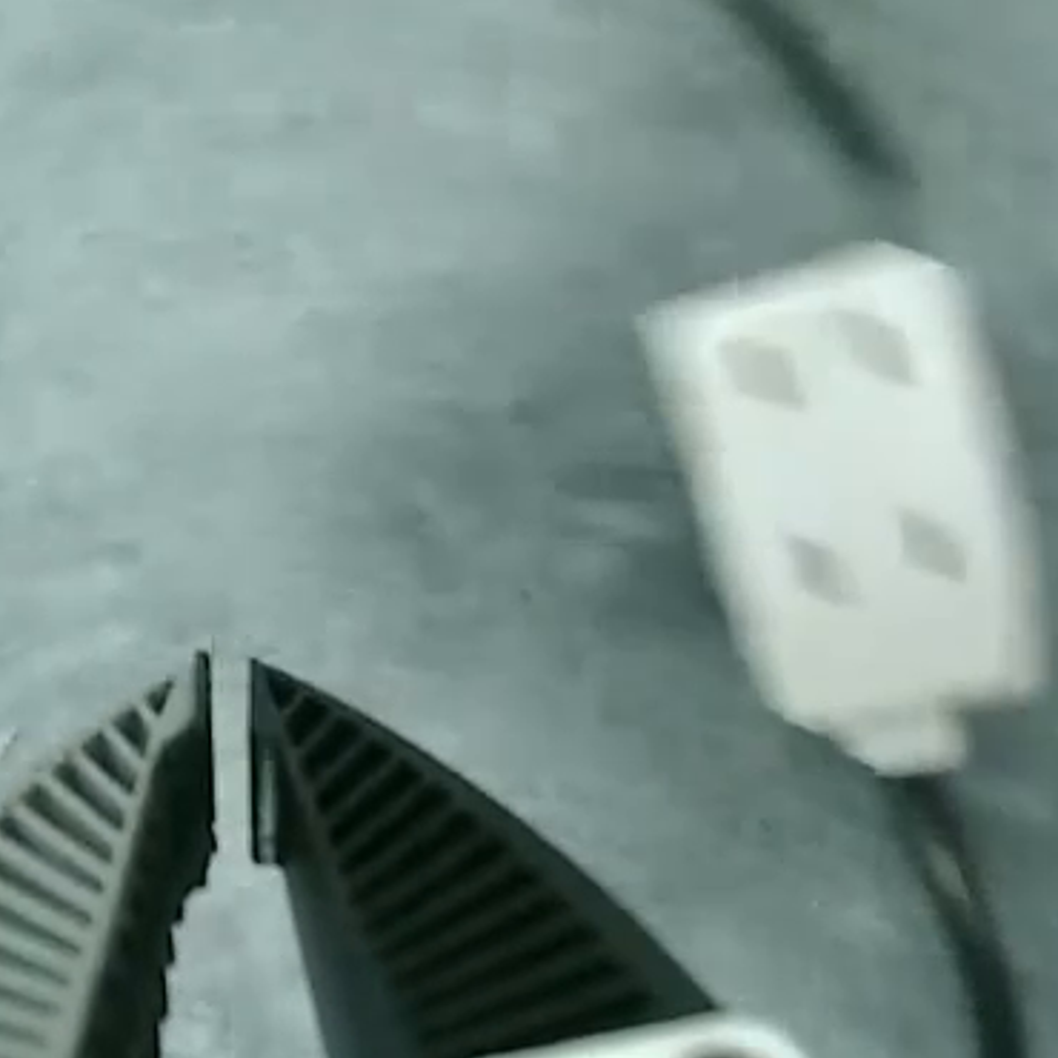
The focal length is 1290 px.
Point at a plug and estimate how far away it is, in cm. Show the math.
Pixel: (833, 404)
Edge pixels: (790, 270), (944, 767)
Size in pixels = √((944 − 790)² + (767 − 270)²) = 520 px
True size ≈ 6.2 cm
Depth = focal length × true size ÷ size in pixels = 1290 × 6.2 ÷ 520 = 15.4 cm
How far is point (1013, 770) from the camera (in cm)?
15.7
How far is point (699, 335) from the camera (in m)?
0.149
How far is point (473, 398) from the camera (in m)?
0.172
